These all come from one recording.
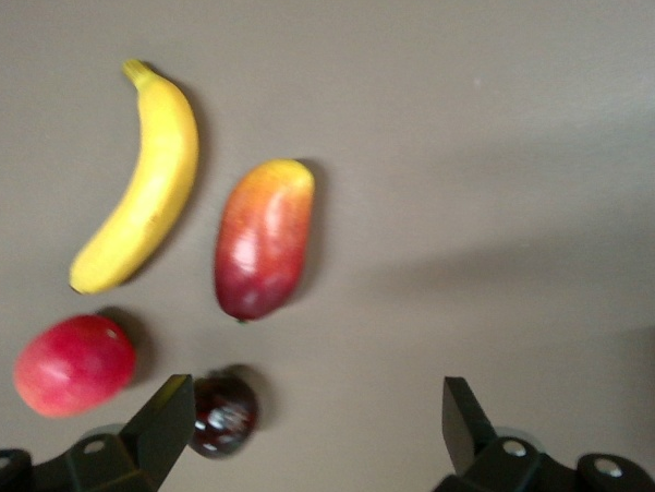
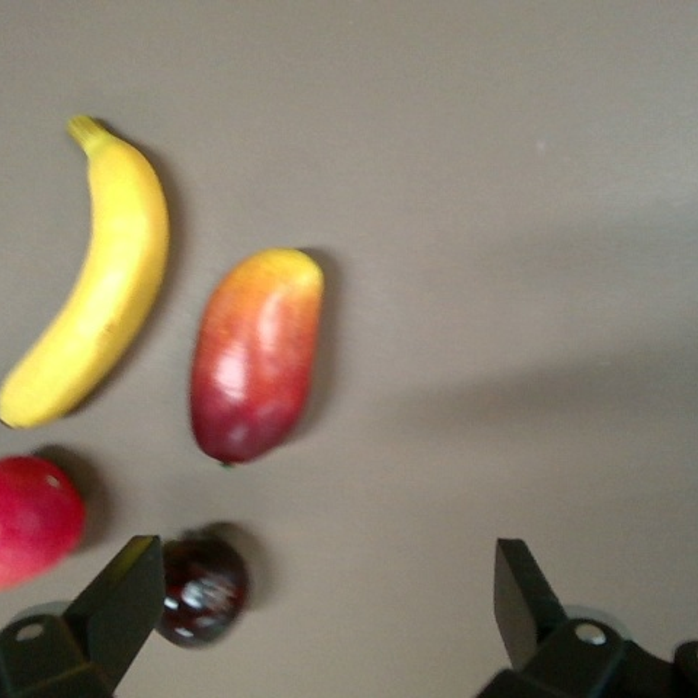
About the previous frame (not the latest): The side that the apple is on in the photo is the left.
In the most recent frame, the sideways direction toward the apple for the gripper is left.
